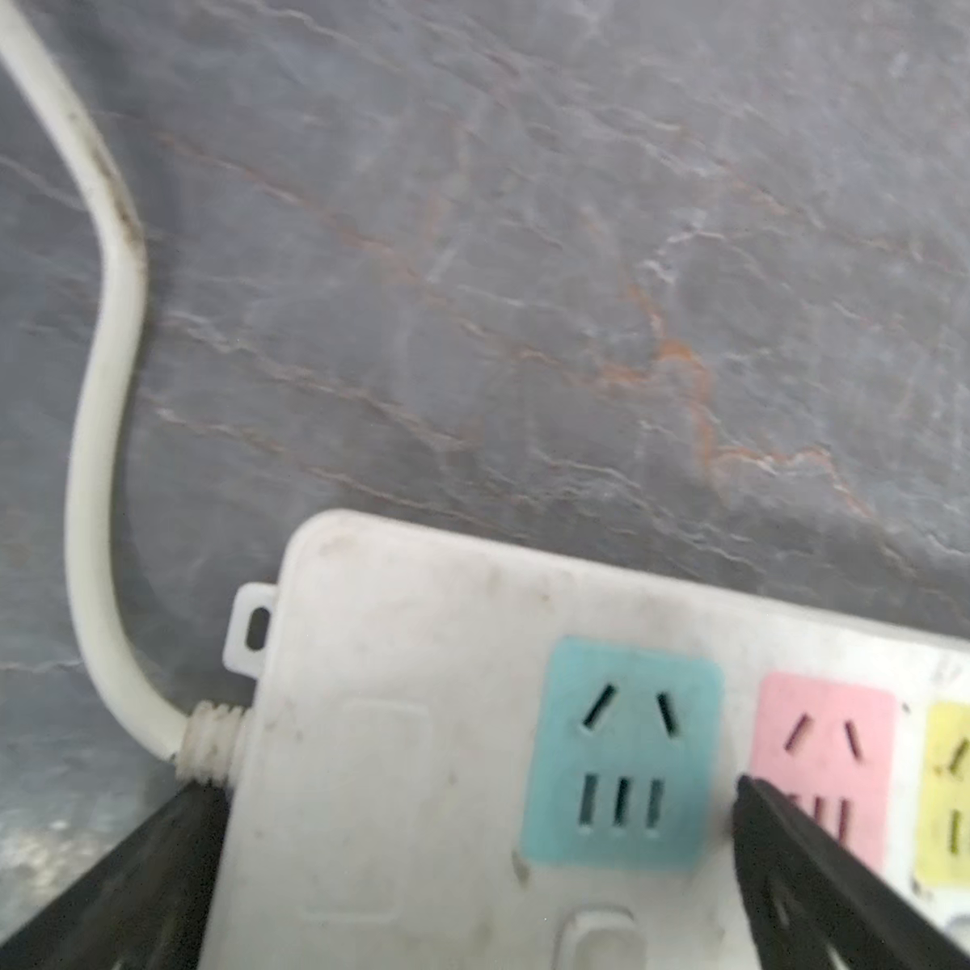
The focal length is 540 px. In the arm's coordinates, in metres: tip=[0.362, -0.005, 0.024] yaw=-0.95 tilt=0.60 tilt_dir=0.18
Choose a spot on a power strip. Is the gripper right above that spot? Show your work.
Power strip: pixel (514, 712)
Where the gripper would land: (480, 796)
Error right in the picture ≈ 0.003 m
Error up in the picture ≈ 0.016 m
Picture right, in the arm's axes = (cos(yaw), sin(yaw)) = (cos(-0.95), sin(-0.95)) = (0.582, -0.813)
Picture up, in the arm's axes = (-sin(yaw), cos(yaw)) = (0.813, 0.582)
Move = error right × picture right + error up × picture up = 0.003 × (0.582, -0.813) + 0.016 × (0.813, 0.582) = (0.015, 0.007) m
Goal = tip + move = (0.362, -0.005) + (0.015, 0.007) = (0.377, 0.002) m
Distance to move = √(0.015² + 0.007²) = 0.017 m
Lined up (within 0.02 m)? 0.017 < 0.02, so yes
